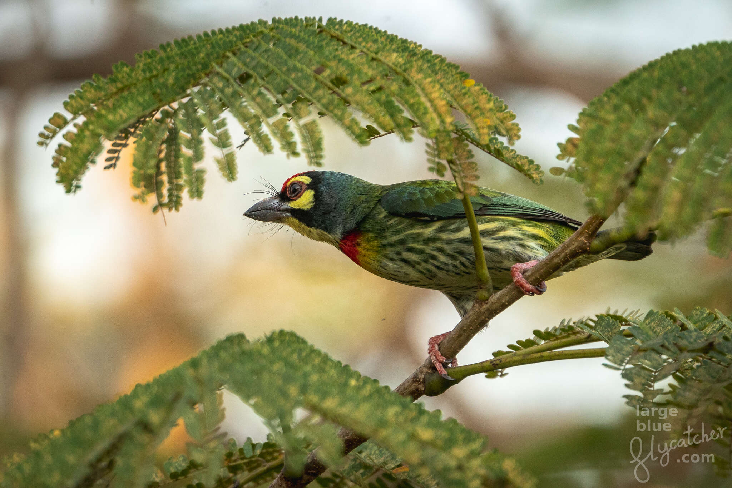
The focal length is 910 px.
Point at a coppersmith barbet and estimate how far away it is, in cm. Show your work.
Pixel: (429, 232)
Edge pixels: (253, 206), (648, 253)
Apparent size = √((648 − 253)² + (253 − 206)²) = 398 px
True size ≈ 15.6 cm
Distance from the camera = focal length × true size ÷ apparent size = 910 × 15.6 ÷ 398 = 35.7 cm
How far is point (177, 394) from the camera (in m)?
0.181
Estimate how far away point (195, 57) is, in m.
0.209
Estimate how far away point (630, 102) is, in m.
0.192
